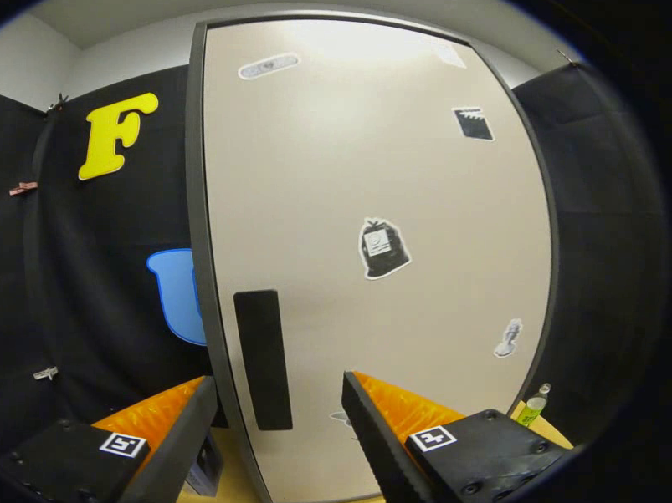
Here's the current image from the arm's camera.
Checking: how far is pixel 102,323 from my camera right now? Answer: Roughly 0.553 m from the viewpoint.
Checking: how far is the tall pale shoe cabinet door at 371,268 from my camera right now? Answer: Roughly 0.216 m from the viewpoint.
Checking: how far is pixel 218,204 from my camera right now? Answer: Roughly 0.197 m from the viewpoint.
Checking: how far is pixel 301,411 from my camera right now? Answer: Roughly 0.212 m from the viewpoint.
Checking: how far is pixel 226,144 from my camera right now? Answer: Roughly 0.197 m from the viewpoint.
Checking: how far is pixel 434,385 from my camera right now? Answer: Roughly 0.231 m from the viewpoint.
